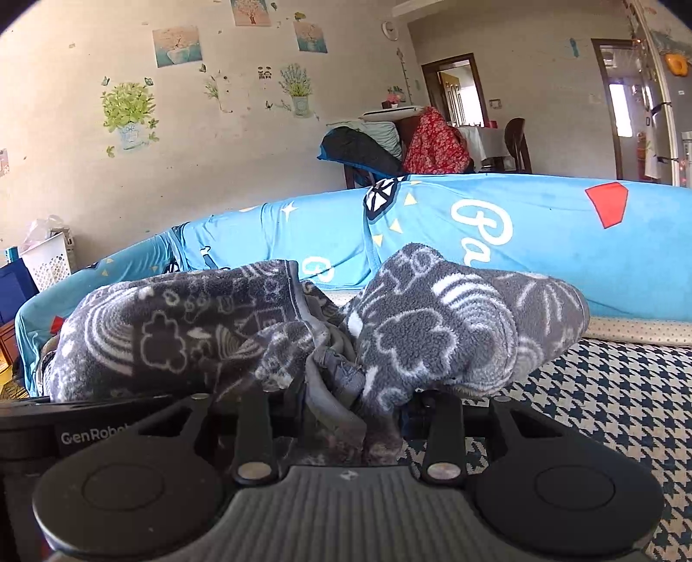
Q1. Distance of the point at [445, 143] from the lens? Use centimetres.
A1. About 161.3 cm.

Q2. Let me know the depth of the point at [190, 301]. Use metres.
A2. I'd say 0.188 m.

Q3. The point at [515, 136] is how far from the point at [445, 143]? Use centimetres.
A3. About 84.8 cm apart.

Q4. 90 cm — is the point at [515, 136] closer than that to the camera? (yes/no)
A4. no

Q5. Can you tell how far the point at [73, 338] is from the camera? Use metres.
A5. Depth: 0.141 m.

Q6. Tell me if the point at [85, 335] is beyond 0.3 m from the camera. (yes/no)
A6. no

